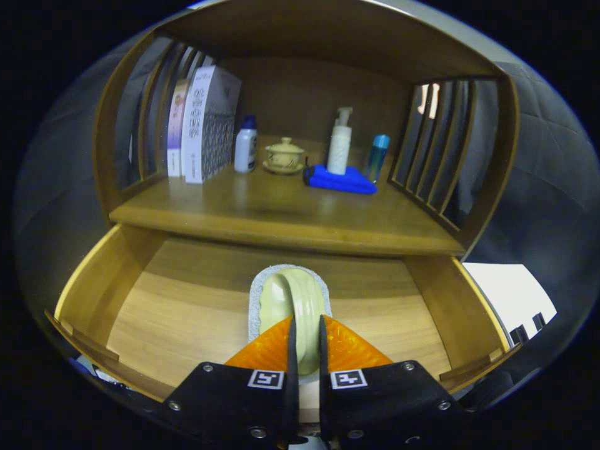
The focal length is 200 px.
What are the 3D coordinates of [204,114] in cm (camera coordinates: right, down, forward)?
(-15.0, -19.9, 25.0)

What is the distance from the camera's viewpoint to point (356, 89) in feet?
1.277

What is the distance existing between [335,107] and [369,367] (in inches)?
21.33

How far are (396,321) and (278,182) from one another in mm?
338

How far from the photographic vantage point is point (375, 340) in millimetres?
221

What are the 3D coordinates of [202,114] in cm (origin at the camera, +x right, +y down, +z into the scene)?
(-15.2, -19.8, 24.7)

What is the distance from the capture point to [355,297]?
11.31 inches

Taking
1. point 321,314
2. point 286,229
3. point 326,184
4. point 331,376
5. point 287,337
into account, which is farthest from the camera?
point 326,184

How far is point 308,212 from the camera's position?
0.895 feet

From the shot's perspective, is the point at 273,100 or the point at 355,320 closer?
the point at 355,320

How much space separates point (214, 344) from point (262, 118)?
523 mm

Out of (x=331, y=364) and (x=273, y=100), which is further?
(x=273, y=100)

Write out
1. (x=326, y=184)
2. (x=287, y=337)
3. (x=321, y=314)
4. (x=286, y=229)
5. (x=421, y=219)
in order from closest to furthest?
(x=287, y=337) < (x=321, y=314) < (x=286, y=229) < (x=421, y=219) < (x=326, y=184)

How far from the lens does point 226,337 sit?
201mm

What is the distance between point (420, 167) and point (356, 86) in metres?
0.283

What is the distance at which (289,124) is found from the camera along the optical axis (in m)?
0.444

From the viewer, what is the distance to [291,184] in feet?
1.202

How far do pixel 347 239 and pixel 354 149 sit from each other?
0.365 m

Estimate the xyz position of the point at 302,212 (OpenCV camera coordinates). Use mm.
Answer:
(4, -19, 271)

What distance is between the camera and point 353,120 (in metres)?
0.440

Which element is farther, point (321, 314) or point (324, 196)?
point (324, 196)

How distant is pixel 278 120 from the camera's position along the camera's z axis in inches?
17.27

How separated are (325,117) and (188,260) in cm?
46.5
